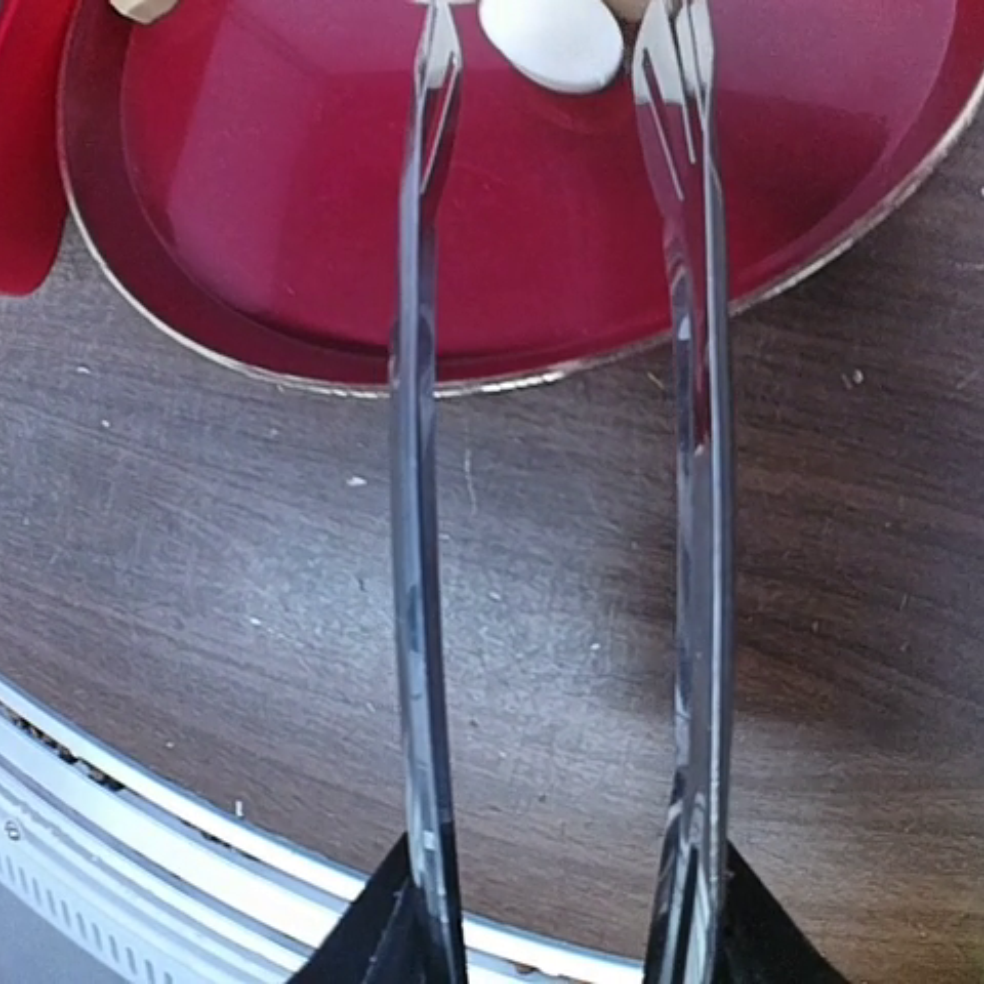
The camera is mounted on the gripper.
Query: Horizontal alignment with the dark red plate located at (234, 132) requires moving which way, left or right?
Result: left
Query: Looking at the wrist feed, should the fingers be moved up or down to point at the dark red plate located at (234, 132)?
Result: up
